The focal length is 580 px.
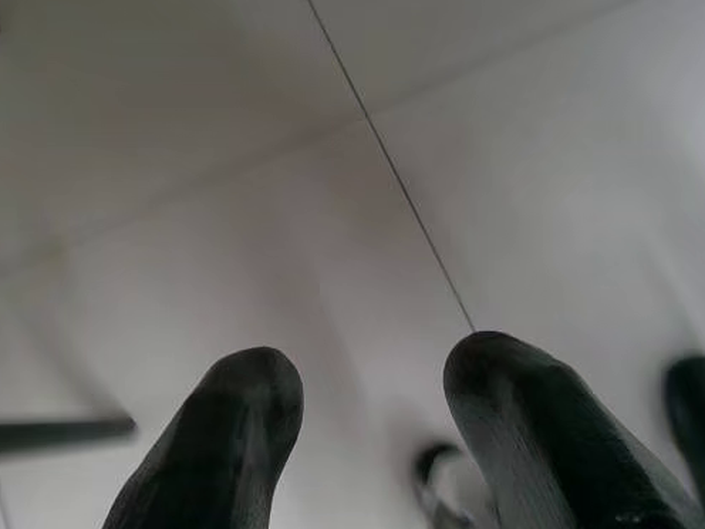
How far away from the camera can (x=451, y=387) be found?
100 millimetres

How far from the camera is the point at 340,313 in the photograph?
673 mm

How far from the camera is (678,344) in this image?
24.85 inches

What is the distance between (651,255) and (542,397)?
66.6cm

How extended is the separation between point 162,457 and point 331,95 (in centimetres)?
74.1

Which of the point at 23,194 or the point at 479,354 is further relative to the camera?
the point at 23,194

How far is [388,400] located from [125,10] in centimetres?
70.0

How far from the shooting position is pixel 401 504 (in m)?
0.593

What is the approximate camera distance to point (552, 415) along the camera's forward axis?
7.1cm

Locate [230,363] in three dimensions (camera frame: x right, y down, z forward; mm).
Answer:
(-19, 15, 89)

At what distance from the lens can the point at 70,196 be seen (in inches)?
32.45

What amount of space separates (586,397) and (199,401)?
0.164 ft

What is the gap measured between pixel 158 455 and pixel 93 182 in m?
0.853

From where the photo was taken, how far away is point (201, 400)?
7.6 centimetres

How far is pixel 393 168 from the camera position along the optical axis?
72.2 centimetres

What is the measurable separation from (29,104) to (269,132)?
1.270ft

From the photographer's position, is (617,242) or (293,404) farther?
(617,242)

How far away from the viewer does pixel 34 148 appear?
838 millimetres

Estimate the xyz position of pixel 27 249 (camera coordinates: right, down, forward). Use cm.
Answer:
(-46.2, -2.1, 79.9)

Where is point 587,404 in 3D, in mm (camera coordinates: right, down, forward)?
(29, 17, 72)
